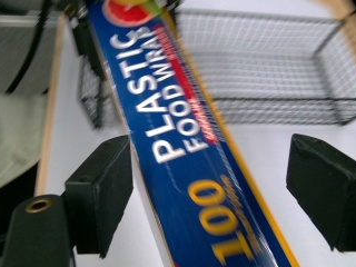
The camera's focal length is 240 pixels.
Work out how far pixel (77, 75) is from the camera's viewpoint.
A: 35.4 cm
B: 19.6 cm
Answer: A: 35.4 cm
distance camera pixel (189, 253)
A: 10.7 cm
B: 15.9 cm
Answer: A: 10.7 cm
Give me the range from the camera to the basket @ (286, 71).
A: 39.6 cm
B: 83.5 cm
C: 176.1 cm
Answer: A: 39.6 cm
